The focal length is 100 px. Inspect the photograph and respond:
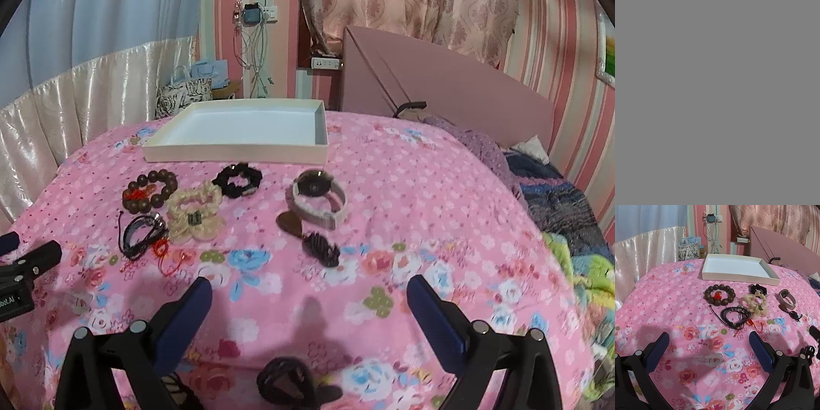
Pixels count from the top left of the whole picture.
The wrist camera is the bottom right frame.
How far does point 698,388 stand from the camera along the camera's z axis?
12.8cm

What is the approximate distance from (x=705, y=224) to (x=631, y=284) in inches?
42.45

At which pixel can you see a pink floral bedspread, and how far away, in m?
[670,302], 0.269 m

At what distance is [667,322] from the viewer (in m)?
0.224

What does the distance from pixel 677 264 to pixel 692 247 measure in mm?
390

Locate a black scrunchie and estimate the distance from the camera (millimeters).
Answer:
[758, 288], 323 millimeters

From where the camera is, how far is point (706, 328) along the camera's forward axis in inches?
8.66

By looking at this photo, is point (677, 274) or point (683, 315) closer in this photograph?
point (683, 315)

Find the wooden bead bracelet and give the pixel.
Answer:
(719, 294)

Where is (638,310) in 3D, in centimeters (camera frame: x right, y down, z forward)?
(-24.2, 1.2, 22.7)

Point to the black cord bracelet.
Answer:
[734, 317]

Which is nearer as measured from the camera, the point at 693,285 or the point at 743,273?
the point at 693,285

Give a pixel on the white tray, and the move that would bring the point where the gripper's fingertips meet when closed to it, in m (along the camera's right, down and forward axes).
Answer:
(741, 279), offset (0.102, -0.137, 0.222)

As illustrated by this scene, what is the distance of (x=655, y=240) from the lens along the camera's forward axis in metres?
0.396

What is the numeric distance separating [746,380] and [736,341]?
0.088 m

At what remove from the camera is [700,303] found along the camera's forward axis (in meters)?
0.276

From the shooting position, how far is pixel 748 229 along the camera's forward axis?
90.3cm

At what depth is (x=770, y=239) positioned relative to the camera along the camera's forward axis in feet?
2.951

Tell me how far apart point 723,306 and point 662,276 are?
30.2 cm

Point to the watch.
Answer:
(786, 299)

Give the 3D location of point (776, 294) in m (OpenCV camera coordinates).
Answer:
(0.228, -0.050, 0.324)

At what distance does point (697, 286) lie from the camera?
1.087 ft

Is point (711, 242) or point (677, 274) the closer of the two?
point (677, 274)
